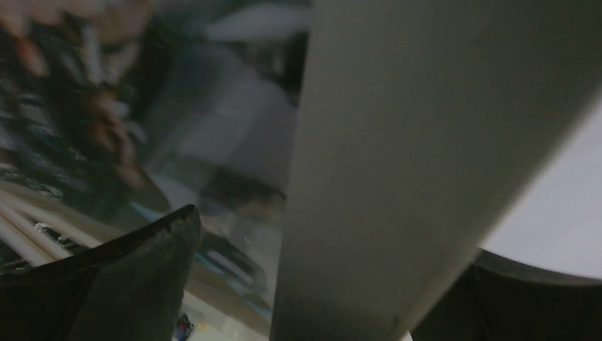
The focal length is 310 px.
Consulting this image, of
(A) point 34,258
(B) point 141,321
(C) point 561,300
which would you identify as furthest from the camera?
(A) point 34,258

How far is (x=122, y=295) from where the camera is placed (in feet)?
0.273

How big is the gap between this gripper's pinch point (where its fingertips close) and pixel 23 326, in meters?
0.105

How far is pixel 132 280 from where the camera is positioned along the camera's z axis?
0.088 metres

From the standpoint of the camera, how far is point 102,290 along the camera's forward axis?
0.074 metres

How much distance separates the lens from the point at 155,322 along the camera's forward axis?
4.04 inches

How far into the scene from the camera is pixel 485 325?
0.070m

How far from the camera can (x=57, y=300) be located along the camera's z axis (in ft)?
0.197

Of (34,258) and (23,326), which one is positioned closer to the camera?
(23,326)

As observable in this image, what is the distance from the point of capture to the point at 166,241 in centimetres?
11.1

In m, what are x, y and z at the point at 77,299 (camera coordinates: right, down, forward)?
(-0.047, 0.027, 0.066)

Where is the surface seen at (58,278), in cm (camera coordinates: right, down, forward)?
(-4.9, 2.2, 6.3)

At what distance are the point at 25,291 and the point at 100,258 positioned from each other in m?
0.029

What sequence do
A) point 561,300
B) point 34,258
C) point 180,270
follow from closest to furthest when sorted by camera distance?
point 561,300 → point 180,270 → point 34,258

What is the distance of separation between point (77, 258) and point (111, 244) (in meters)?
0.013

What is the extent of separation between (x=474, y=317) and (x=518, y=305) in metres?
0.018

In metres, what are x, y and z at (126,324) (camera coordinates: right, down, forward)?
(-0.048, 0.042, 0.085)

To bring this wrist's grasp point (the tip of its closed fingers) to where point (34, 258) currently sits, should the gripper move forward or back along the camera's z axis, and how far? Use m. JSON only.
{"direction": "forward", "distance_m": 0.301}

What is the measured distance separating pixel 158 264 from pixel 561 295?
0.349 ft

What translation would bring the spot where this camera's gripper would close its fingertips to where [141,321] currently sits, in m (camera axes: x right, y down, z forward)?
(-0.045, 0.028, -0.056)

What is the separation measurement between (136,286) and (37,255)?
0.500m

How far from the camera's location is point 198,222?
150mm

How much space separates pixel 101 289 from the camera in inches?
2.92

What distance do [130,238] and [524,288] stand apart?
4.16 inches

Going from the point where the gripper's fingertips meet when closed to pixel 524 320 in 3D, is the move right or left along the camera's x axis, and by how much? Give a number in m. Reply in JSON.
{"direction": "right", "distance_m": 0.047}

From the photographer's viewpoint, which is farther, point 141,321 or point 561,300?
point 141,321
